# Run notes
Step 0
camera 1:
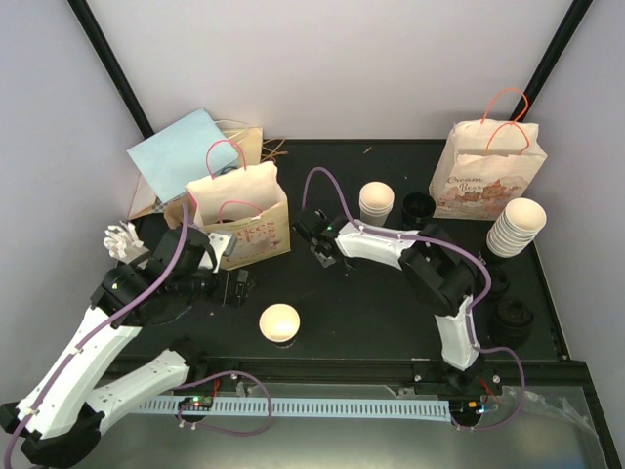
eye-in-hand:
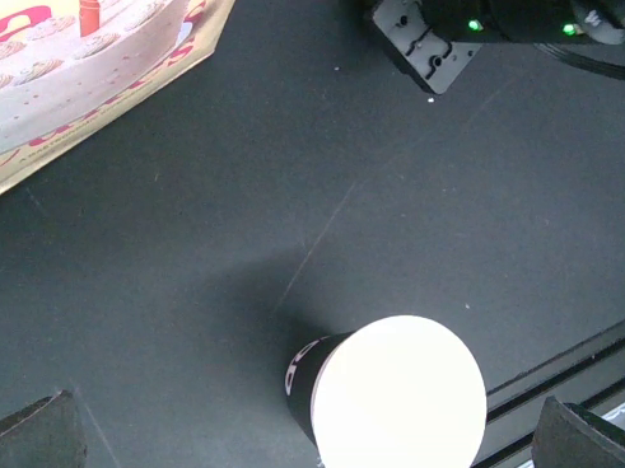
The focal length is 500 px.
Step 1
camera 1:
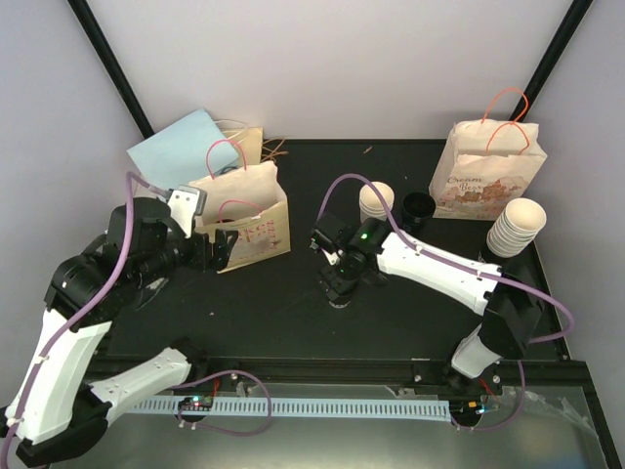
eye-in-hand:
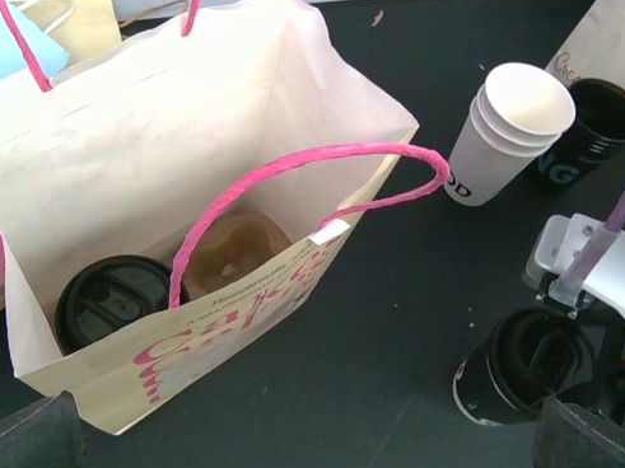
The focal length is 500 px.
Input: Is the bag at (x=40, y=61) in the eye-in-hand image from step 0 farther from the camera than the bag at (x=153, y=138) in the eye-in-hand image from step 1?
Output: no
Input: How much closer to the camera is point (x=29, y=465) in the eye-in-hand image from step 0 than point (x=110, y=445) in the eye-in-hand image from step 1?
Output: 32.4 cm
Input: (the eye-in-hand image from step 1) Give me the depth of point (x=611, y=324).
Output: 28.8 cm
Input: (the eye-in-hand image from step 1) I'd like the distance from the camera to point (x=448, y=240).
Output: 54.8 cm
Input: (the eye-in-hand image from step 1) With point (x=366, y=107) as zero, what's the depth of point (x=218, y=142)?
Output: 9.1 cm
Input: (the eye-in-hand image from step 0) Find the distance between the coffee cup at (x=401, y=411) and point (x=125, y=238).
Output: 19.5 cm
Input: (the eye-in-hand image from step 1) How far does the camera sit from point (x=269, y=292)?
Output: 25.3 cm
